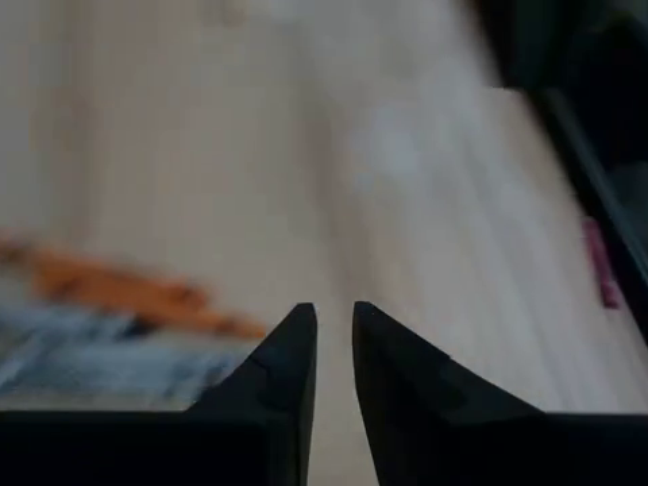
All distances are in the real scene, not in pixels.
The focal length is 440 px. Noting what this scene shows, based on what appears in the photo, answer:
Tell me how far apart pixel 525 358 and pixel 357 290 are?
0.127 meters

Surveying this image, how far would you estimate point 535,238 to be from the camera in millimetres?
346

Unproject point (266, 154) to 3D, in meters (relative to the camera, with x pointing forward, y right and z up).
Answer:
(0.234, -0.031, 0.047)

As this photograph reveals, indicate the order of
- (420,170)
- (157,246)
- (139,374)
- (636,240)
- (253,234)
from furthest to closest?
(636,240) → (420,170) → (253,234) → (157,246) → (139,374)

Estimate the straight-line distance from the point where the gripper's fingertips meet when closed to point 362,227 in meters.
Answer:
0.144

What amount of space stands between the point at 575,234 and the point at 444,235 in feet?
0.541

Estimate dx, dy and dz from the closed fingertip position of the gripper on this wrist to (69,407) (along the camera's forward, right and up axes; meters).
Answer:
(0.029, -0.087, -0.035)

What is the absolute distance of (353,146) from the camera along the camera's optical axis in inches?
10.82

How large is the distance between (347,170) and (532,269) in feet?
0.528

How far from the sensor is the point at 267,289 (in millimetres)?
200

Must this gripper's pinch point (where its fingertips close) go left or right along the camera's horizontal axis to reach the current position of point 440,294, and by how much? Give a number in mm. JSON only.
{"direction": "right", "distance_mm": 65}

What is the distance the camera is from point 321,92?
0.282m

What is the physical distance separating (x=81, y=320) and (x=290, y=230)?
0.106 m

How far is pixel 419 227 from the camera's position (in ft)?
0.909

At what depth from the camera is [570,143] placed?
1.391ft

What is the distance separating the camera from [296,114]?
10.24 inches

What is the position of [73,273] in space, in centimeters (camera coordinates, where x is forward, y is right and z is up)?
(15.4, -9.1, -1.1)

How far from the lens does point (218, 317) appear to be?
17.8 centimetres

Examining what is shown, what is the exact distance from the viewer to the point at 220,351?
173mm

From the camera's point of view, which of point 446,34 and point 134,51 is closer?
point 134,51

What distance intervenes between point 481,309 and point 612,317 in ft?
0.501

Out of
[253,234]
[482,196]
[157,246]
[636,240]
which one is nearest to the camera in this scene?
[157,246]

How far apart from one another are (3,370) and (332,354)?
12.9 cm

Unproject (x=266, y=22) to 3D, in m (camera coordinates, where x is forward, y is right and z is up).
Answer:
(0.282, -0.037, 0.143)

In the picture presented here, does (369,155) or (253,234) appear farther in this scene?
(369,155)

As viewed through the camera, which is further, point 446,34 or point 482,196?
point 446,34

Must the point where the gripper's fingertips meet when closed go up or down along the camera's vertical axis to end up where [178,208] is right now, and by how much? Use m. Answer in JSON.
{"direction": "up", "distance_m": 0.034}
